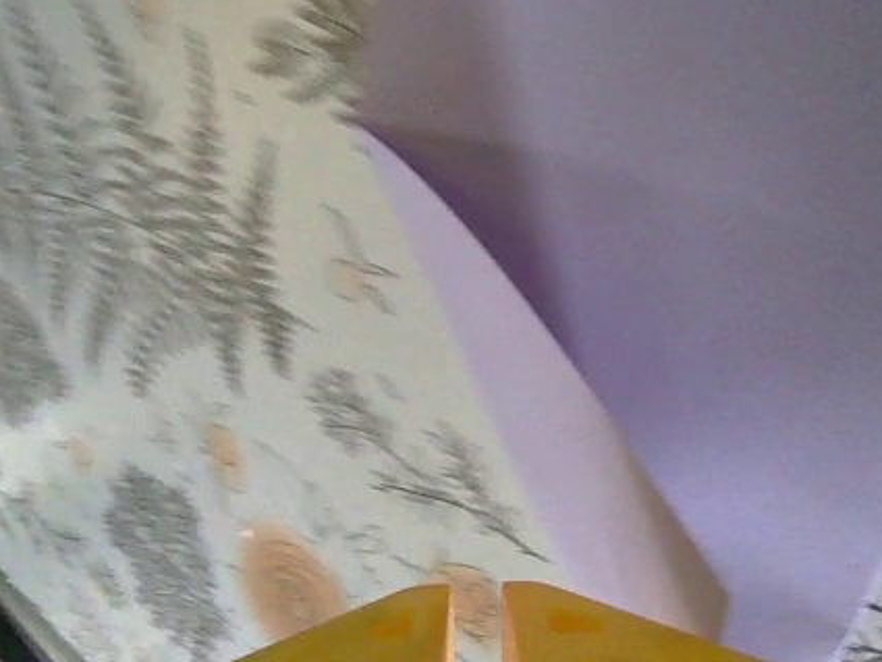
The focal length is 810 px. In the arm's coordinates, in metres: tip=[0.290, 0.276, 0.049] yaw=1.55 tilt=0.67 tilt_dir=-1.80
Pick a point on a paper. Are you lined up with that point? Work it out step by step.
Paper: at (775, 127)
Where the gripper would land if lowered vertically: (639, 477)
Error right in the image ≈ 0.016 m
Error up in the image ≈ 0.053 m
Image right, in the arm's axes = (cos(yaw), sin(yaw)) = (cos(1.55), sin(1.55)) = (0.021, 1.000)
Image up, in the arm's axes = (-sin(yaw), cos(yaw)) = (-1.000, 0.021)
Move = error right × image right + error up × image up = 0.016 × (0.021, 1.000) + 0.053 × (-1.000, 0.021) = (-0.053, 0.017) m
Goal = tip + move = (0.290, 0.276) + (-0.053, 0.017) = (0.237, 0.293) m
Length of the move = √((-0.053)² + 0.017²) = 0.056 m
Lined up (within 0.02 m)? 0.056 ≥ 0.02, so no
